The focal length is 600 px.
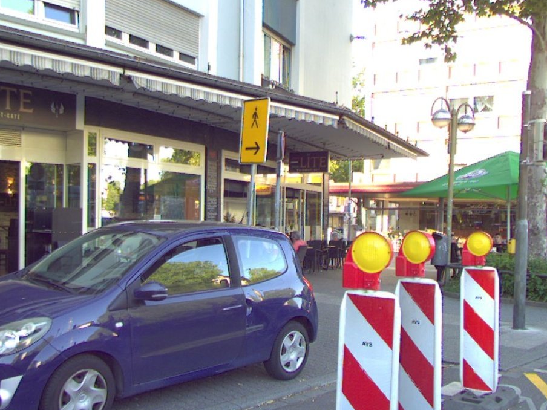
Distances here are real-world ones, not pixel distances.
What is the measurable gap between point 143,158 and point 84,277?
7423 mm

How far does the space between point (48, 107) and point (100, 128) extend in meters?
1.04

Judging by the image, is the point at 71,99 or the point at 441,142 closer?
the point at 71,99

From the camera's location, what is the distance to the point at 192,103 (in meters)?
11.7

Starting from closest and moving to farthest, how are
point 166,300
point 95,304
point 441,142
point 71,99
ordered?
point 95,304, point 166,300, point 71,99, point 441,142

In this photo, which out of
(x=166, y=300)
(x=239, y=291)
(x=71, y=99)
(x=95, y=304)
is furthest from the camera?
(x=71, y=99)

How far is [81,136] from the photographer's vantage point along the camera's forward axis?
10.6m

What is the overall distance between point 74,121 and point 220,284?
6.40 meters

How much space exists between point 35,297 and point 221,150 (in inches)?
400

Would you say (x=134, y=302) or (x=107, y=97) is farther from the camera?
(x=107, y=97)

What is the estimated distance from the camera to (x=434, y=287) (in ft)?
12.7

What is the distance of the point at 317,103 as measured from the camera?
1193cm

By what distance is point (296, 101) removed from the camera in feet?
39.1

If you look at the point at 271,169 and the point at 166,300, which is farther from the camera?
the point at 271,169

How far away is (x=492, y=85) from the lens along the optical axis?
33.5 meters

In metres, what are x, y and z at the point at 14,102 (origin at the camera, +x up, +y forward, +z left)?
(1.64, 9.59, 4.30)

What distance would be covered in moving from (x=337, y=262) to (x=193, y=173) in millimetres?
9185

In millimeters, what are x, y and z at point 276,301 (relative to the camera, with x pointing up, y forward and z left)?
(-867, 5618, -10)

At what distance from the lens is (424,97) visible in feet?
114

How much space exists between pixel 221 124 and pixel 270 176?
3.19 meters

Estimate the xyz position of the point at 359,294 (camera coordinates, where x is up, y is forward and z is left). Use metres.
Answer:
(-1.67, 11.80, -1.63)

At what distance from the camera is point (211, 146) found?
45.1ft

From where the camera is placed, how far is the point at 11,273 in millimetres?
4919
